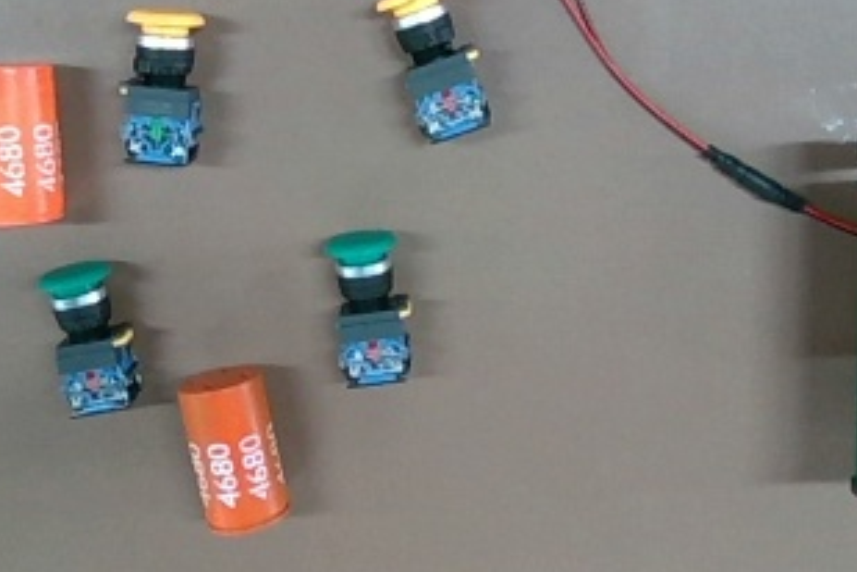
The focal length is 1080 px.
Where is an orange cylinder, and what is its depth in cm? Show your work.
Pixel: (15, 173)
Opposite edges: (5, 65), (19, 223)
Apparent size = √((19 - 5)² + (223 - 65)²) = 159 px
Physical size ≈ 7.9 cm
Depth = focal length · physical size / apparent size = 1080 · 7.9 / 159 = 53.7 cm
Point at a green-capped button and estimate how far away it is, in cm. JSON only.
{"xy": [359, 248], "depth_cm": 55.2}
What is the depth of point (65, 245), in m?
0.586
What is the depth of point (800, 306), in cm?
58.0
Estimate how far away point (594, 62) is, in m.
0.563
